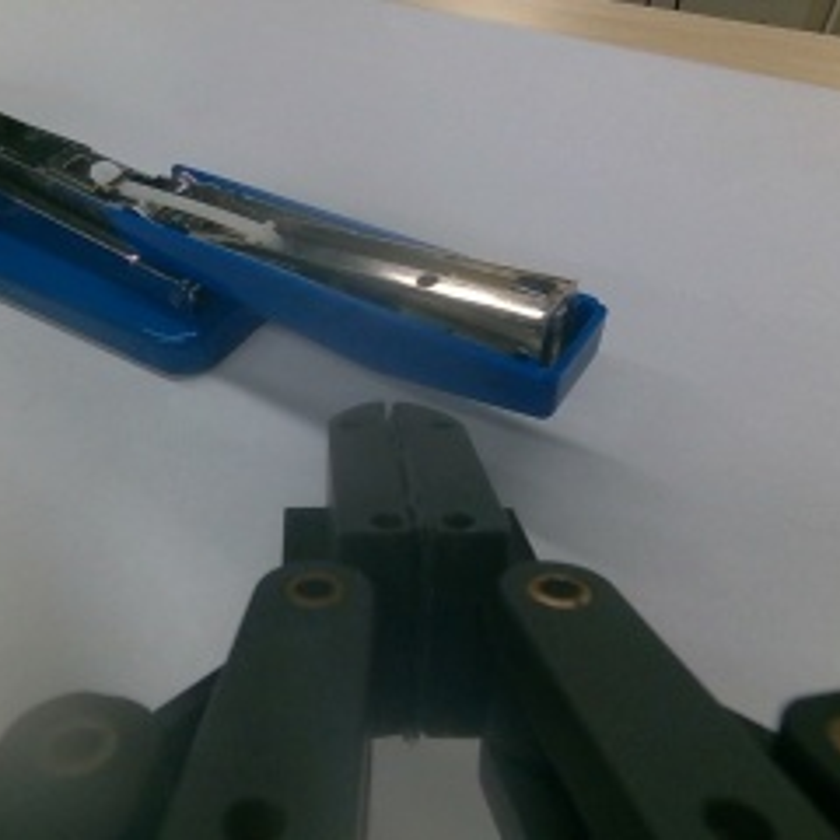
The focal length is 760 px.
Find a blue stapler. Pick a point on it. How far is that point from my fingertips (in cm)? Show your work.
Where the fingertips would meet: at (381, 463), depth ≈ 11.2 cm
Blue stapler: at (159, 260), depth ≈ 18.1 cm
Forward = object depth − fingertip depth = 18.1 − 11.2 = 6.9 cm
Right of the fingertips ≈ -4.7 cm
Down from the fingertips ≈ -4.4 cm
Distance = √(forward² + right² + down²) = √(6.9² + (-4.7)² + (-4.4)²) = 9.4 cm
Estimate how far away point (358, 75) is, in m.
0.291
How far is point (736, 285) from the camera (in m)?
0.193
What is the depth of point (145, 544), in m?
0.154
